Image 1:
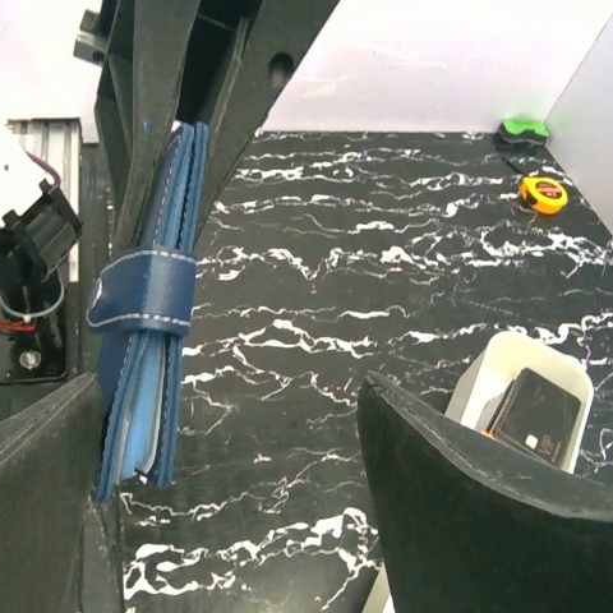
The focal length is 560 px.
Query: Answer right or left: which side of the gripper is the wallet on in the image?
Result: Left.
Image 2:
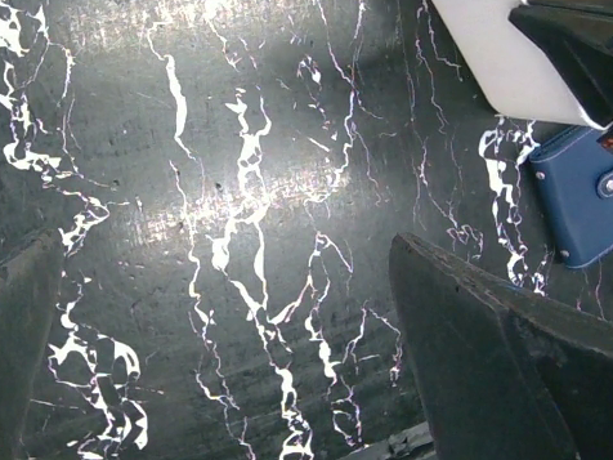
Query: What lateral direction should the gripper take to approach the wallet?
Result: Right.
